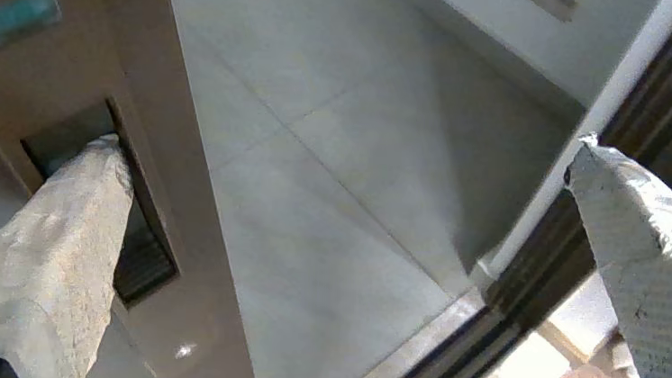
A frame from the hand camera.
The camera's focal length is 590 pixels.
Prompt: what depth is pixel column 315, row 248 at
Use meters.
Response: 1.364 meters

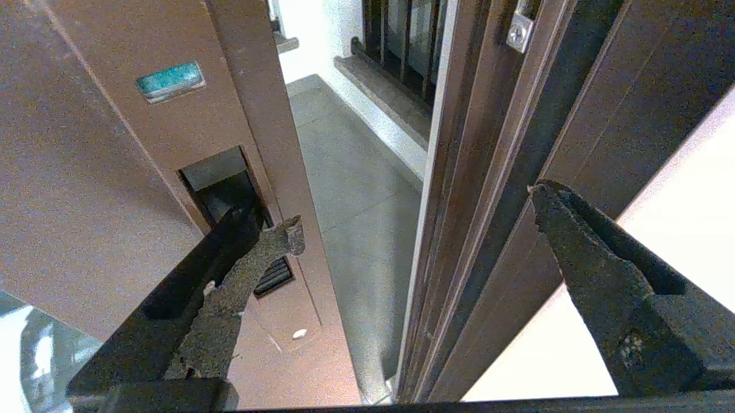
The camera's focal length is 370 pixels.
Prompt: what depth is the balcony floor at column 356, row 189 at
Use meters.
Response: 1.500 meters

